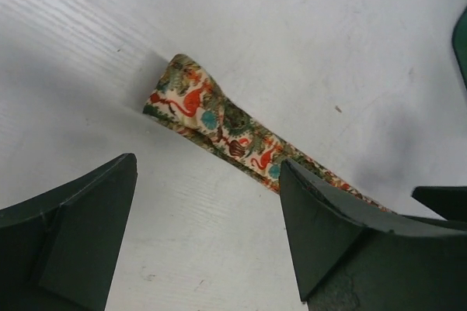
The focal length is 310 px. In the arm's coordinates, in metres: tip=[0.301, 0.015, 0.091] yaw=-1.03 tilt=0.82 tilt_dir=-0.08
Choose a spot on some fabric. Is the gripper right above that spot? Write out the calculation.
Fabric: at (188, 101)
Going straight down, the gripper lands at: (154, 130)
Offset right in the picture ≈ 0.008 m
Offset up in the picture ≈ 0.025 m
Picture right, in the arm's axes = (cos(yaw), sin(yaw)) = (cos(-1.03), sin(-1.03)) = (0.515, -0.857)
Picture up, in the arm's axes = (-sin(yaw), cos(yaw)) = (0.857, 0.515)
Move = offset right * picture right + offset up * picture up = 0.008 * (0.515, -0.857) + 0.025 * (0.857, 0.515) = (0.026, 0.006) m
Target = tip + move = (0.301, 0.015) + (0.026, 0.006) = (0.327, 0.021) m
Length of the move = sqrt(0.026^2 + 0.006^2) = 0.027 m
Lined up (within 0.02 m)? 0.027 >= 0.02, so no
